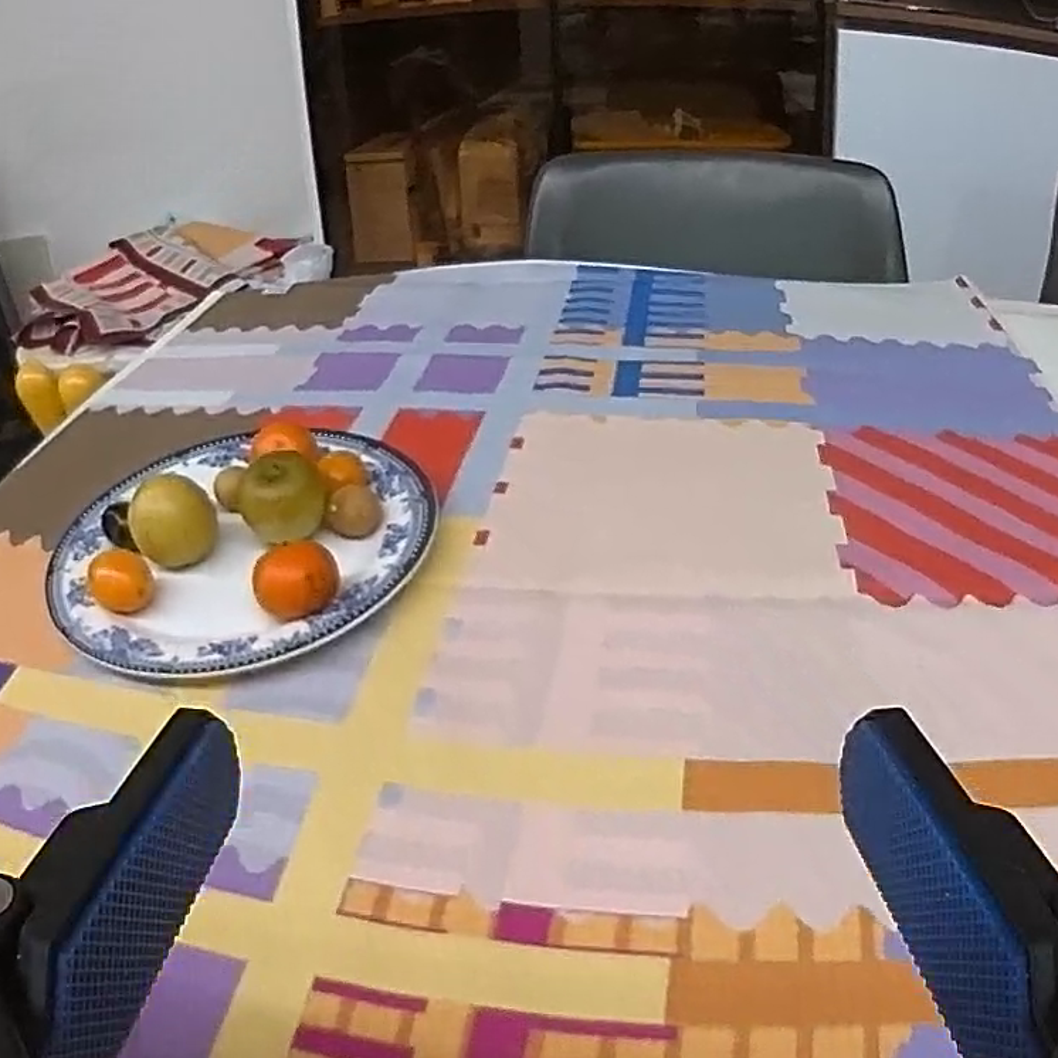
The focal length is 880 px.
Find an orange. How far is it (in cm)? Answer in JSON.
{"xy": [294, 580], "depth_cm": 38.4}
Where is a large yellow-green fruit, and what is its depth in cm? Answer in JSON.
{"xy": [278, 497], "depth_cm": 43.0}
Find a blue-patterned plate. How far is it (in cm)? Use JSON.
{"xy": [207, 624], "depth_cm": 39.9}
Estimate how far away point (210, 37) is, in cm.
157.7
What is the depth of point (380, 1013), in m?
0.238
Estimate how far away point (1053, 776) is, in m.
0.294
